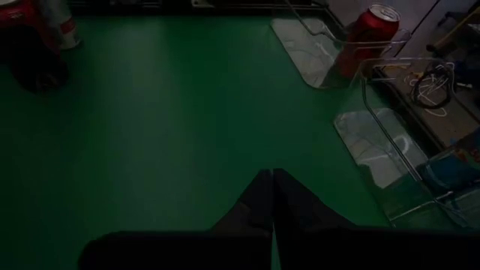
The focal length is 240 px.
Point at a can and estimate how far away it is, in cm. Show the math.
Location: (377, 23)
Endpoints: (351, 31), (382, 51)
Size in pixels = √((382 − 351)² + (51 − 31)²) = 37 px
Real size ≈ 6.4 cm
Depth = focal length × real size / size in pixels = 240 × 6.4 / 37 = 41.5 cm
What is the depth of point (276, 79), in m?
0.447
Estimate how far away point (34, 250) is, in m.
0.237
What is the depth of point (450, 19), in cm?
275.7
